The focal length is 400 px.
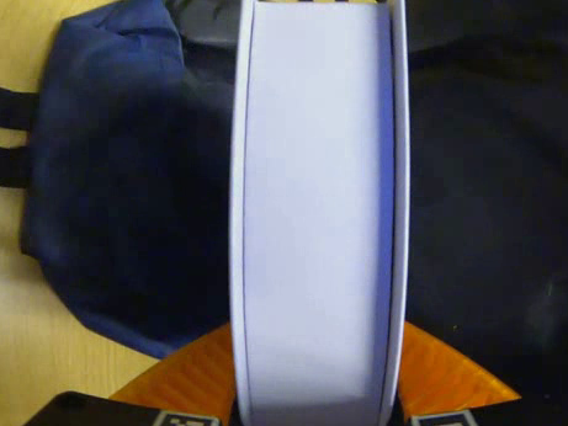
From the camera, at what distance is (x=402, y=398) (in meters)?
0.091

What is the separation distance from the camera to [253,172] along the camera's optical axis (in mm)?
90

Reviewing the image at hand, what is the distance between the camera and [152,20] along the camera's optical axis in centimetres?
21.1

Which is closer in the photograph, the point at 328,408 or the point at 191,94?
the point at 328,408

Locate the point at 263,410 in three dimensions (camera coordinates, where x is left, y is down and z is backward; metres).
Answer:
(0.007, 0.063, -0.098)

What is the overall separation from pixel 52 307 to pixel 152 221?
0.093m

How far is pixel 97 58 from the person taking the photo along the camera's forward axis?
7.59 inches

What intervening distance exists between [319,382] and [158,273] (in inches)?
6.40

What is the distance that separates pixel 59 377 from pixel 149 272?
10.9cm

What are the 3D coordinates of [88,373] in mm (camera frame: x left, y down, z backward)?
(133, 128, -223)

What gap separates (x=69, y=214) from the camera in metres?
0.201

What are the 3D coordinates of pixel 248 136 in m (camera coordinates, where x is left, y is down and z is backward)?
(0.008, -0.020, -0.089)

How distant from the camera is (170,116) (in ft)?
0.753

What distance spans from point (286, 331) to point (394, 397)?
0.121ft

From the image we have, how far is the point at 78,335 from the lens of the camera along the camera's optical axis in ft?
0.726

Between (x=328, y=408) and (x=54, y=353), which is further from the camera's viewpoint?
(x=54, y=353)

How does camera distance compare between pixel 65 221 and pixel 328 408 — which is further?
pixel 65 221

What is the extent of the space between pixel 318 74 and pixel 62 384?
0.261 metres

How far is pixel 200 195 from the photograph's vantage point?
24.0 centimetres

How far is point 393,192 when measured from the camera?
0.089 meters

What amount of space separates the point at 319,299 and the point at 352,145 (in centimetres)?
4.2
